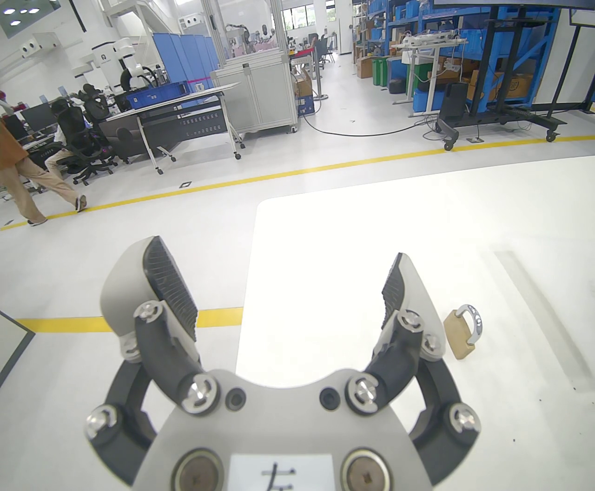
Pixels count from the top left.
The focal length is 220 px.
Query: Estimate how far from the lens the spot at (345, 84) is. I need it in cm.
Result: 454.8
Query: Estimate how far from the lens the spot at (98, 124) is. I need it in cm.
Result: 300.0
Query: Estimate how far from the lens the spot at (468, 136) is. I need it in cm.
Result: 202.2
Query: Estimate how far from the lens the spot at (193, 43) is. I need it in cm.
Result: 561.1
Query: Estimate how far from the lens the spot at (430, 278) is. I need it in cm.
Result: 31.4
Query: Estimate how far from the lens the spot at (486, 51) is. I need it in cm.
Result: 164.5
